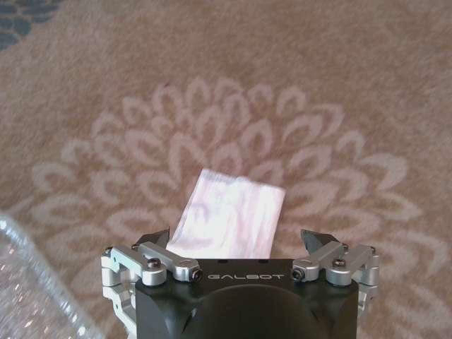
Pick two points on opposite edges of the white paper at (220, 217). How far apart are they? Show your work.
True span ≈ 9.5 cm
Opposite edges: (185, 209), (274, 231)
Apparent span = √((274 - 185)² + (231 - 209)²) = 92 px
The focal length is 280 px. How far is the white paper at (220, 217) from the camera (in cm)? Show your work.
Distance = focal length · true span / apparent span = 280 · 9.5 / 92 = 28.9 cm
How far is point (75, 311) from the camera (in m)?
0.25
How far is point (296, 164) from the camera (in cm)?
32.0
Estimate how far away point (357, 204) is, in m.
0.30
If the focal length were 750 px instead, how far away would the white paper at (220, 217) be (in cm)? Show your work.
Distance = focal length · true span / apparent span = 750 · 9.5 / 92 = 77.4 cm
